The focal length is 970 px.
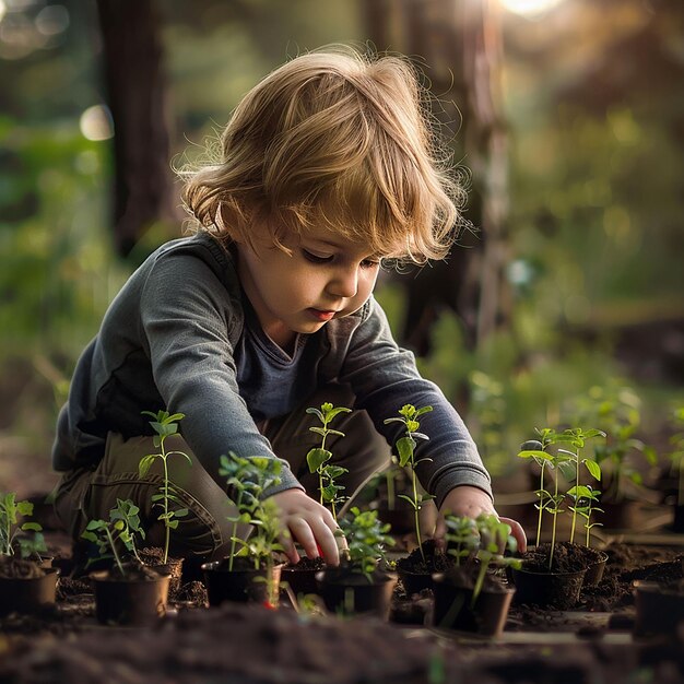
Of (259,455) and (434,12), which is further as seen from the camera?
(434,12)

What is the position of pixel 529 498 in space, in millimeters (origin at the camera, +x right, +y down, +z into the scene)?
(759, 635, 3941)

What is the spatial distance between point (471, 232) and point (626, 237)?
341 inches

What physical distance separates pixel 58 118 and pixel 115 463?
11246 mm

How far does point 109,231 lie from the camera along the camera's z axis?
6918 millimetres

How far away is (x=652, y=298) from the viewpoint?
13625mm

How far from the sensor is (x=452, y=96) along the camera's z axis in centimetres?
512

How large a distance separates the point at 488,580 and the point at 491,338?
3.18 meters

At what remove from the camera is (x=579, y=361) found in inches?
250

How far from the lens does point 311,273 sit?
8.34 feet

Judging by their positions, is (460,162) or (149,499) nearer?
(149,499)

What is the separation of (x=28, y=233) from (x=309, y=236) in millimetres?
4750

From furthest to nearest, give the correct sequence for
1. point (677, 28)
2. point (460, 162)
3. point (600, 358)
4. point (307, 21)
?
point (307, 21) > point (677, 28) > point (600, 358) > point (460, 162)

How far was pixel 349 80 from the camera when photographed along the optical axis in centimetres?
274

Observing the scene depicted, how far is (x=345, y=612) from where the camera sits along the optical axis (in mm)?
1979

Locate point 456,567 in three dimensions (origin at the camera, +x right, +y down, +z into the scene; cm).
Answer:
(25, 49, 210)

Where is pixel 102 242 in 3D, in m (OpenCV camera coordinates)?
(-1.81, -0.76, 7.37)

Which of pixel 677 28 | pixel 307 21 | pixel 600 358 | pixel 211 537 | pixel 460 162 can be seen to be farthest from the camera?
pixel 307 21

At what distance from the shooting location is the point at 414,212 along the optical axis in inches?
104

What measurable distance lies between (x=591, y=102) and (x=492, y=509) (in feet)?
31.6

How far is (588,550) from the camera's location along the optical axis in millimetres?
2451

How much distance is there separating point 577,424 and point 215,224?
1.61 meters
